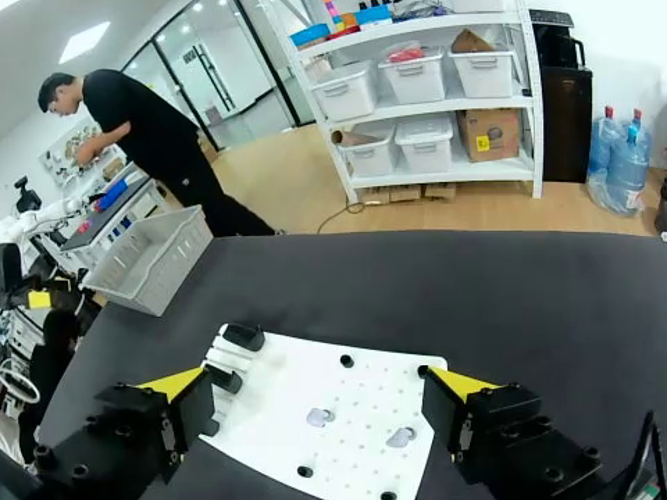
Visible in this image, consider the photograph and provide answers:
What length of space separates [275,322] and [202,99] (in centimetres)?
427.5

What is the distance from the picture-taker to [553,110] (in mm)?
1089

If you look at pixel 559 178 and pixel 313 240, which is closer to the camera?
pixel 313 240

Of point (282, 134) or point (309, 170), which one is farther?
point (282, 134)

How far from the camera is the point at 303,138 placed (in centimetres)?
310.1

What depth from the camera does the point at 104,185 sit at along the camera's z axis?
328.7 centimetres

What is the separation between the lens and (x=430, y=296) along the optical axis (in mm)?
317

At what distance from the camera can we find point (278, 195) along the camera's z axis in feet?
7.582

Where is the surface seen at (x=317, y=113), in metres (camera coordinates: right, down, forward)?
(-0.083, -0.741, 1.466)

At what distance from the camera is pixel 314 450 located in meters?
0.227

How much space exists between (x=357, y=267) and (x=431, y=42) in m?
1.651

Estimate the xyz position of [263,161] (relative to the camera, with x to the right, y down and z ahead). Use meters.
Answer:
(-0.747, -0.957, 3.010)

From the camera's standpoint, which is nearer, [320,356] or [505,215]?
[320,356]

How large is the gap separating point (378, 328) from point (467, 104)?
1.296m

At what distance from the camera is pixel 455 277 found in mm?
323

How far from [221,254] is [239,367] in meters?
0.273

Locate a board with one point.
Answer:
[320, 385]

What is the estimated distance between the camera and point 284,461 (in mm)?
226
